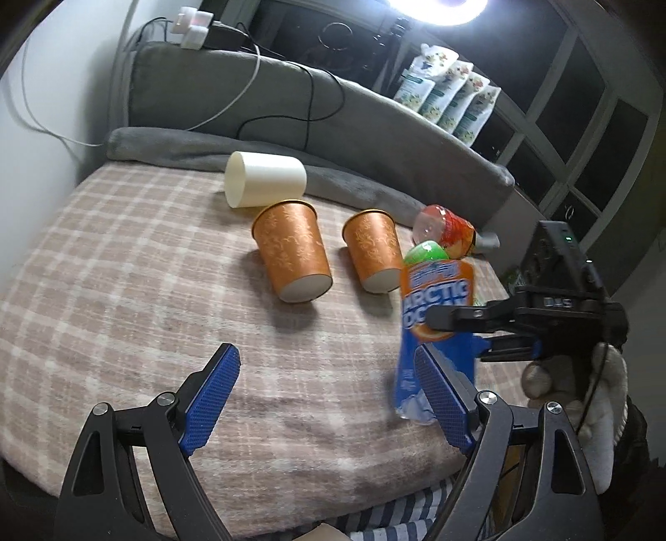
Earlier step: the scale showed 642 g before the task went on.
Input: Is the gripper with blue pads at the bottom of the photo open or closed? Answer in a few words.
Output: It is open.
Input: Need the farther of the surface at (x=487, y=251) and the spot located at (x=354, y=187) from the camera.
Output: surface at (x=487, y=251)
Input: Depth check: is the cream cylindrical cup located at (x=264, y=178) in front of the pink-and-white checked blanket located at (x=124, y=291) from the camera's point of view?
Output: no
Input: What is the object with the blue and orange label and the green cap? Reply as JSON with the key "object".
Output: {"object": "bottle"}
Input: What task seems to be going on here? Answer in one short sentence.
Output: A hand-held gripper is being used to handle a bottle near some paper cups.
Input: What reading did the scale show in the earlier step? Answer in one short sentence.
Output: The scale showed 642 g.
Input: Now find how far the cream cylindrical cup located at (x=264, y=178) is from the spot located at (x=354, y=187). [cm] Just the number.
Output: 17.6
